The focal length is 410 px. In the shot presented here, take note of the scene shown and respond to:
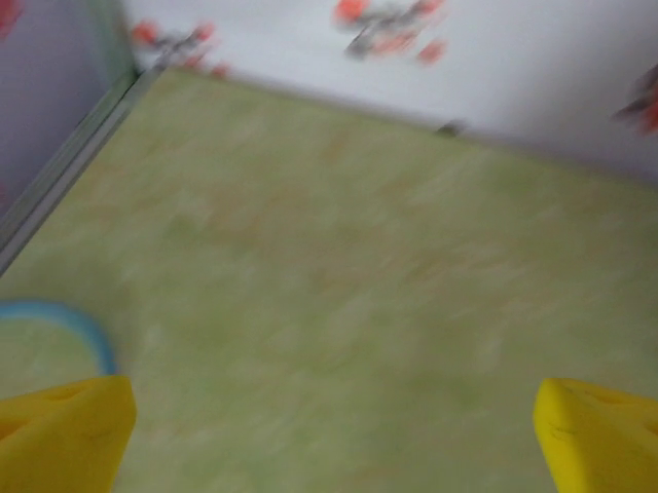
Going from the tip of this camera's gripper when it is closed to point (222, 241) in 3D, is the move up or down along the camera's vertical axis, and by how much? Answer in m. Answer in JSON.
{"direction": "up", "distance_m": 0.034}

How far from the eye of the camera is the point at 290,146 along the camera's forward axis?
1.413 ft

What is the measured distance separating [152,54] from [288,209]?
0.280 m

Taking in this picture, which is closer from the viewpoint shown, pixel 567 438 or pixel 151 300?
pixel 567 438

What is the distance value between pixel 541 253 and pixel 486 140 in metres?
0.161

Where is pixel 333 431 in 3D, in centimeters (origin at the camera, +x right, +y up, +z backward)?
(0.3, -13.1, -28.4)

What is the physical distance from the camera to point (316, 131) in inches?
17.62

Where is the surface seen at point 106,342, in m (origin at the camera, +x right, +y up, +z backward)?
(-0.165, -0.072, -0.298)

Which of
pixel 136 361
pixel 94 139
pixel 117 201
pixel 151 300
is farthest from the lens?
pixel 94 139

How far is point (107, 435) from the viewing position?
84 mm

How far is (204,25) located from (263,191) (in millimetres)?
209

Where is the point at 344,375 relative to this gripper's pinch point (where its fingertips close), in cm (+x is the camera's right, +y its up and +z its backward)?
(1.1, -6.8, -21.1)

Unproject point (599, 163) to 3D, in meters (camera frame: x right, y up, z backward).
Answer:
(0.324, 0.098, -0.478)

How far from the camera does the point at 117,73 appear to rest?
48.3 cm

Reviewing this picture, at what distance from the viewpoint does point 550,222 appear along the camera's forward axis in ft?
1.368

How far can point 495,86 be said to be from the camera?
1.414 feet

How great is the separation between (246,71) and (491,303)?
37.3 cm

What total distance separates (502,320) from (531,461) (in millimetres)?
109

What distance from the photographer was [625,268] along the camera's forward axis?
395mm

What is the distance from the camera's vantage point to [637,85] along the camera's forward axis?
40.2 cm

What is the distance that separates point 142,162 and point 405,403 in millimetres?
326

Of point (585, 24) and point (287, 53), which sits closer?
point (585, 24)

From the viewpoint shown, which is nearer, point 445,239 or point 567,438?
point 567,438

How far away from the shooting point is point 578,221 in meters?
0.422

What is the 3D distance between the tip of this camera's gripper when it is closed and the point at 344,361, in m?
0.226

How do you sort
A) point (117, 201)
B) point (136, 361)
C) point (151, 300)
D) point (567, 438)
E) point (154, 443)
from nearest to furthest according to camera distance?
point (567, 438)
point (154, 443)
point (136, 361)
point (151, 300)
point (117, 201)

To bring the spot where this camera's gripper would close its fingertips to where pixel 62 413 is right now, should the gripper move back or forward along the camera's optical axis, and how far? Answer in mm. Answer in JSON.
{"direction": "back", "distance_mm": 24}
